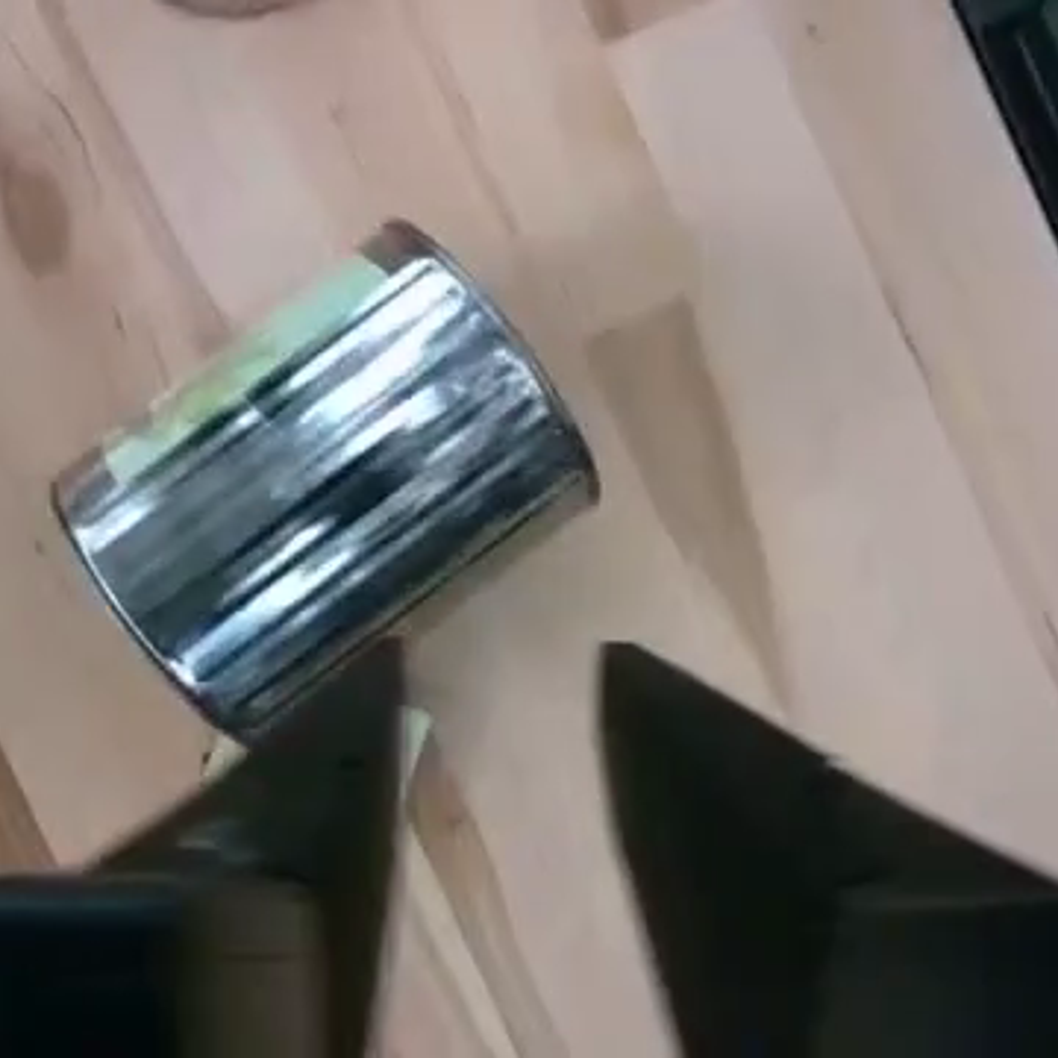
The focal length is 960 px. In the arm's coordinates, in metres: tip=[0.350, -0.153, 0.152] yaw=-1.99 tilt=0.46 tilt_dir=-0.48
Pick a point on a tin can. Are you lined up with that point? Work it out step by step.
Tin can: at (327, 518)
Where the gripper would land: (439, 667)
Offset right in the picture ≈ -0.025 m
Offset up in the picture ≈ 0.031 m
Picture right, in the arm's axes = (cos(yaw), sin(yaw)) = (cos(-1.99), sin(-1.99)) = (-0.407, -0.913)
Picture up, in the arm's axes = (-sin(yaw), cos(yaw)) = (0.913, -0.407)
Move = offset right × picture right + offset up × picture up = -0.025 × (-0.407, -0.913) + 0.031 × (0.913, -0.407) = (0.038, 0.010) m
New position = tip + move = (0.350, -0.153) + (0.038, 0.010) = (0.388, -0.143) m
Length of the move = √(0.038² + 0.010²) = 0.039 m
Lined up (within 0.02 m)? 0.039 ≥ 0.02, so no
